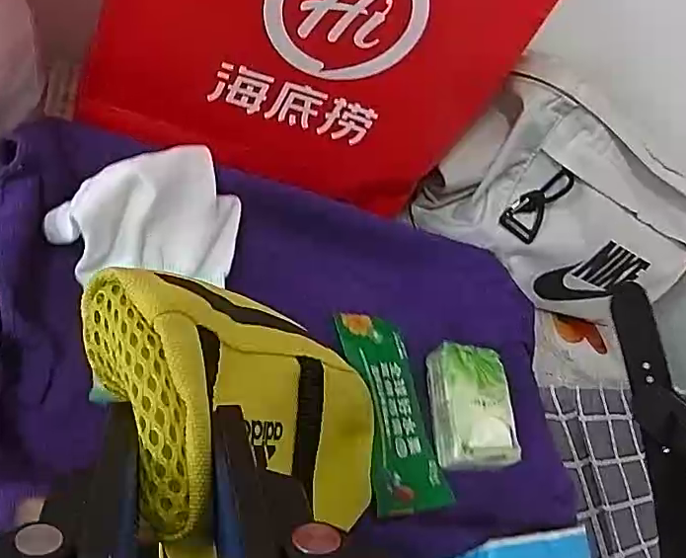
**i need the depth for the spot at pixel [196, 497]
Give it in centimetres.**
It's roughly 10.3cm from the lens.

**Need depth of the spot at pixel [513, 185] from the camera. Give it in centimetres.**
About 43.4cm.

**From the camera, how far is the spot at pixel [558, 274] in centimetres?**
47.2cm.

**In this image, is the spot at pixel [629, 162] over 70cm away from the camera?**
No

**Tell me how far into the scene the spot at pixel [216, 305] sits, measured from the camera. Give it in centimetres.**
The camera is 13.8cm from the spot at pixel [216, 305].

**I'd like to know the distance between the spot at pixel [196, 497] and the spot at pixel [216, 305]. Give it in centimetres.**
Looks like 4.9cm.

**Any idea how far the spot at pixel [629, 162] is from the spot at pixel [105, 120] in centimetres?**
37.9cm

